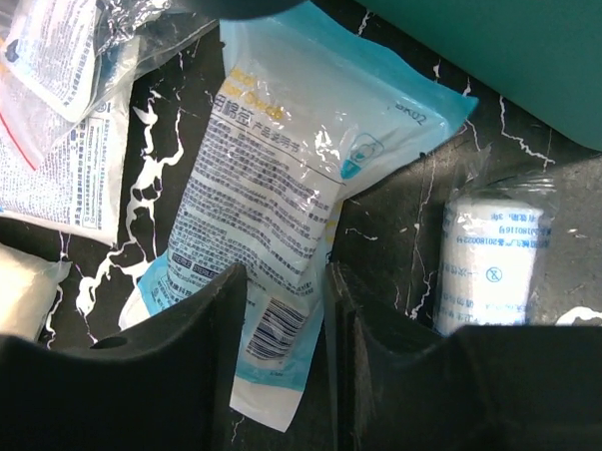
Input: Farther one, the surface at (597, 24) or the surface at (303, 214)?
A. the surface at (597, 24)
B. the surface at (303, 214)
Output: B.
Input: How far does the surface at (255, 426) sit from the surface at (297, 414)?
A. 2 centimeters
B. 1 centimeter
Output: A.
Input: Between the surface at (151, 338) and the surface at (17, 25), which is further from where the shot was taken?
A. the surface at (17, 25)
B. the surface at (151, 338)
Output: A.
